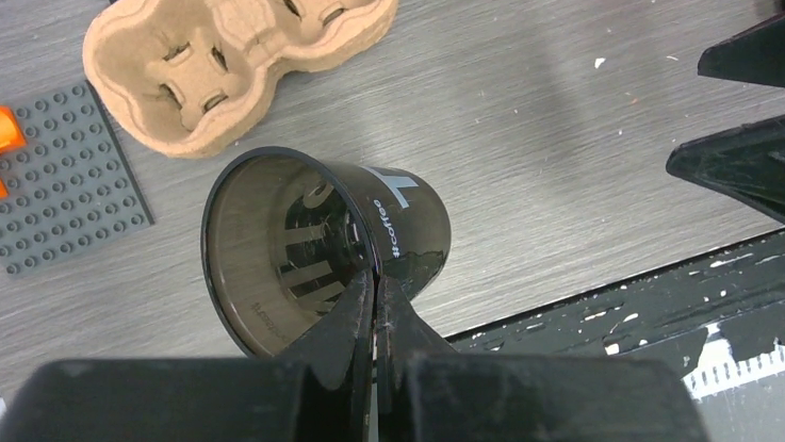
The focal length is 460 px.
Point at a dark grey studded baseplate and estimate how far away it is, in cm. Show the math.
Location: (71, 208)
Endpoints: (18, 102), (80, 254)
Apparent span = √((80 - 18)² + (254 - 102)²) = 164 px
Physical span ≈ 13.1 cm
Distance = focal length · physical span / apparent span = 460 · 13.1 / 164 = 36.7 cm
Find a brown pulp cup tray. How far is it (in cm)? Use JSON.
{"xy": [197, 41], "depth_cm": 33.6}
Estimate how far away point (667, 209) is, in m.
0.41
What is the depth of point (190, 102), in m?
0.34
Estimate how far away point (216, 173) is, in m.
0.39
